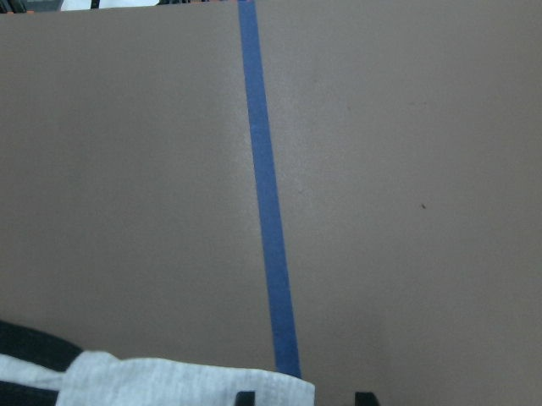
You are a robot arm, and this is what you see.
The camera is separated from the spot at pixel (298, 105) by 0.21 m.
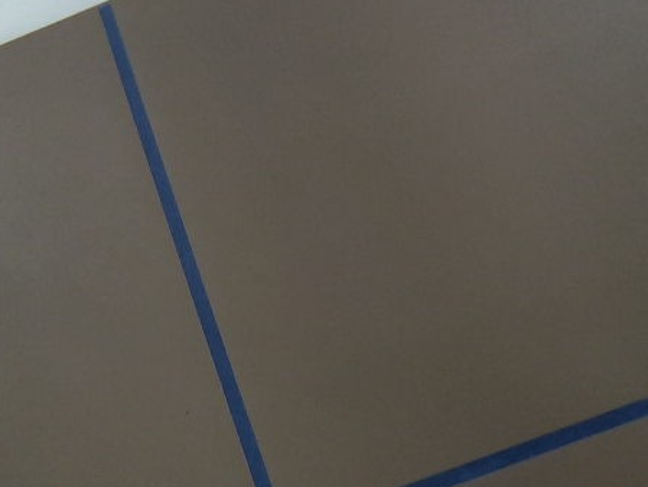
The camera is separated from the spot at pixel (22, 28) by 0.61 m.
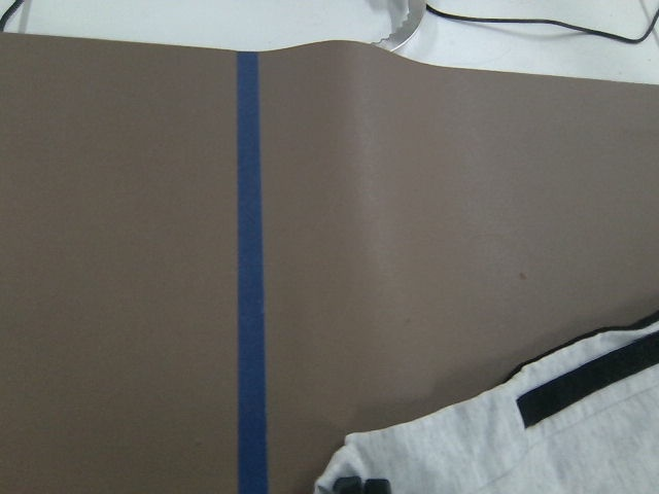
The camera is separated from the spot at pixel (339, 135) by 0.23 m.
